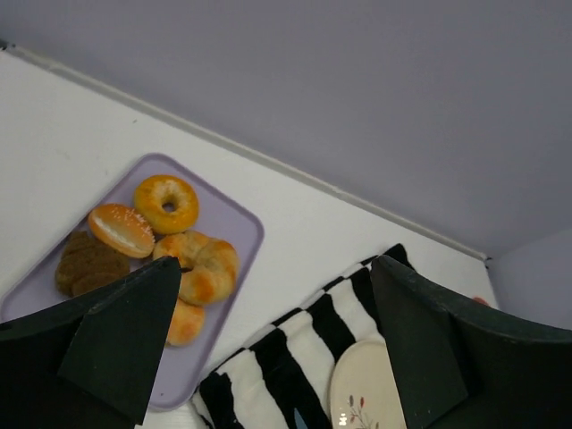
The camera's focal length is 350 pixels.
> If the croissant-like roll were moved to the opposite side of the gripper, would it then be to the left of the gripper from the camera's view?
no
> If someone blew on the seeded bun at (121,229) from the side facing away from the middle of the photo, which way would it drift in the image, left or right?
right
